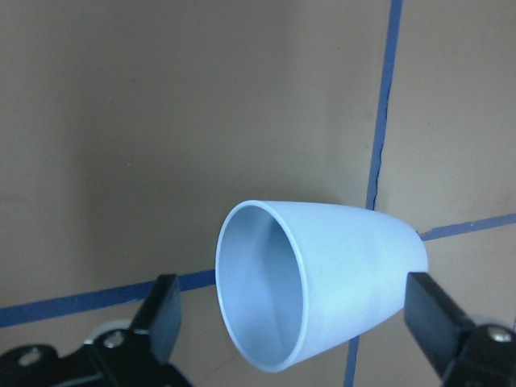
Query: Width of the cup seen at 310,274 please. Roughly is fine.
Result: about 71 mm
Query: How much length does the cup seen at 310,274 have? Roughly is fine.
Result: about 113 mm
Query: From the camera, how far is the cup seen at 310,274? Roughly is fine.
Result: about 152 mm
